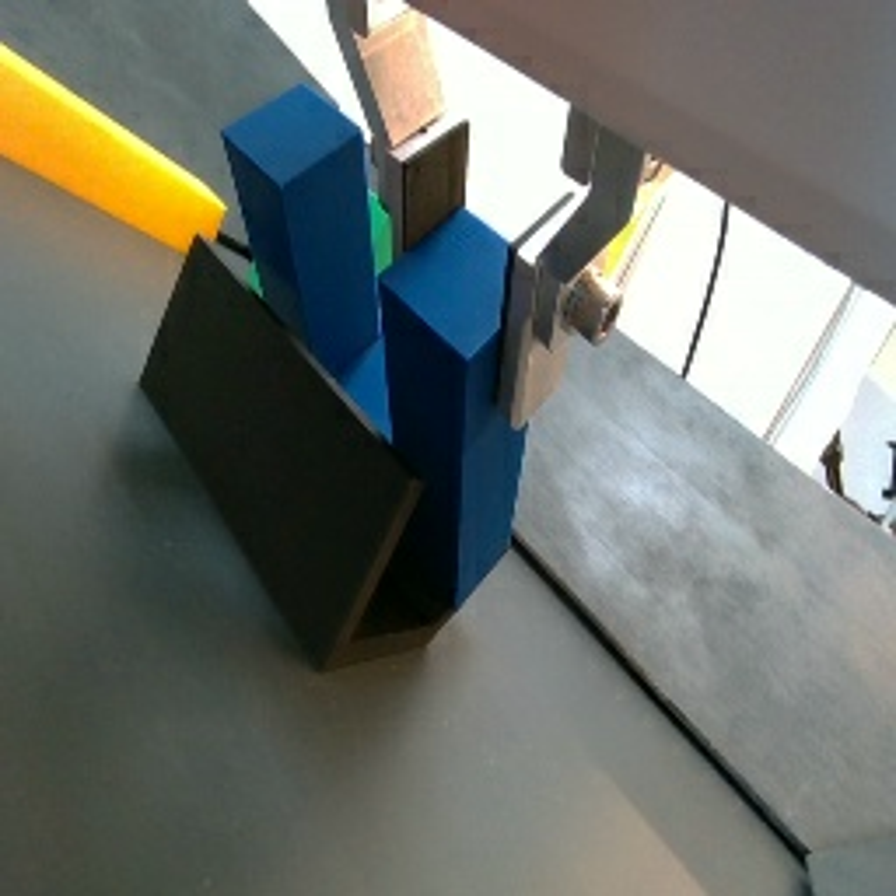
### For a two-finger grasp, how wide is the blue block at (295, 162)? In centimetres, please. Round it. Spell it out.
four centimetres

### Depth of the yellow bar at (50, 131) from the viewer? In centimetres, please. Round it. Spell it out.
thirty-one centimetres

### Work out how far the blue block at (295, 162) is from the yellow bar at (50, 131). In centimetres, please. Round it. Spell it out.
twenty-five centimetres

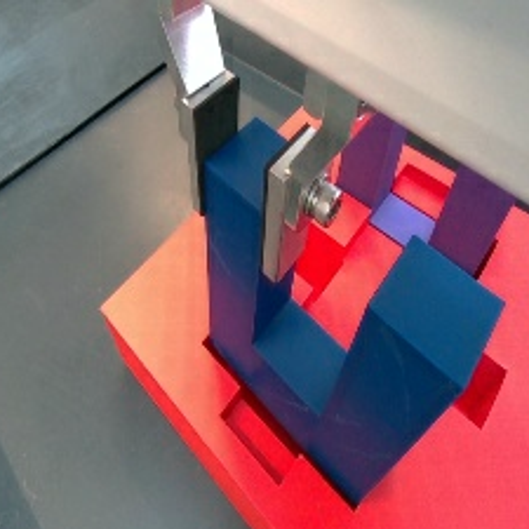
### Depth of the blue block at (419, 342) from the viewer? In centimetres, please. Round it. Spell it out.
eleven centimetres

